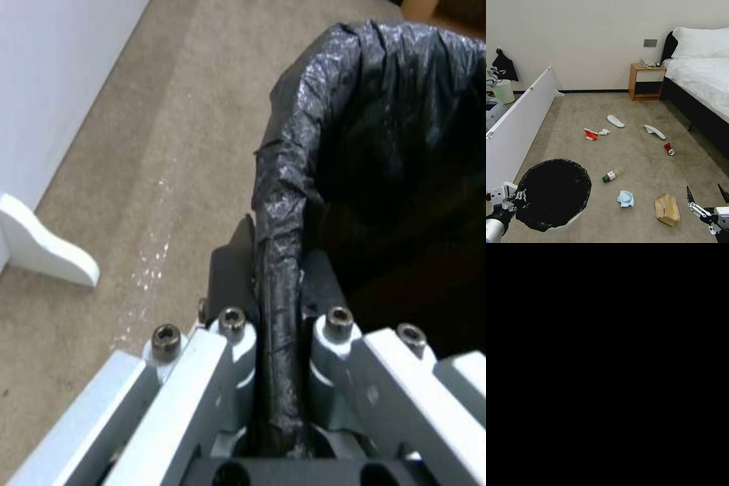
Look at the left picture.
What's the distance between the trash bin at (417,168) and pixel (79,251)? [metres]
About 0.499 metres.
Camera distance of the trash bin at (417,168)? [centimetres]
About 17.2 centimetres.
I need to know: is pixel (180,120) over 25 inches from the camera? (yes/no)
Yes.
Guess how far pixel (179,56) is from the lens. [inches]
About 37.5 inches.
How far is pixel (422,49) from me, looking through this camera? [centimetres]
About 14.1 centimetres.
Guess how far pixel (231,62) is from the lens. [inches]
About 40.1 inches.
